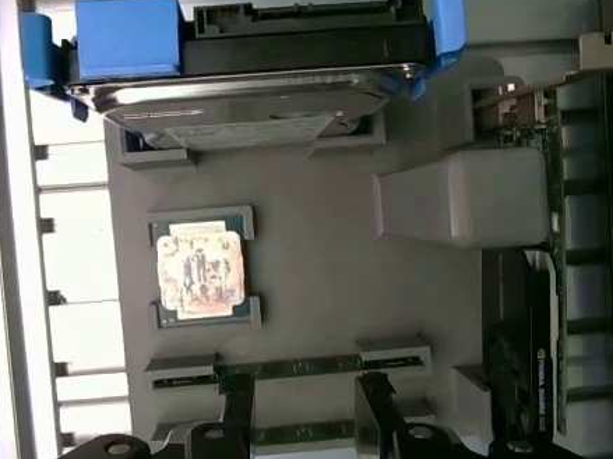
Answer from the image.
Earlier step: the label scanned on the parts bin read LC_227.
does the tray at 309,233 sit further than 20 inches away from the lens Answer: No.
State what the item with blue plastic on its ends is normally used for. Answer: Storing computer data
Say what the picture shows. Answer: A gripper is above a grey holder containing computer parts, including a hard drive, a processor, memory sticks and a graphics card.
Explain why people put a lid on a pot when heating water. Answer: A lid keeps the heat in, so the water boils faster.
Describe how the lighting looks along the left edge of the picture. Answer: Very bright and overexposed
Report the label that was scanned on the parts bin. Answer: The label scanned on the parts bin was LC_227.
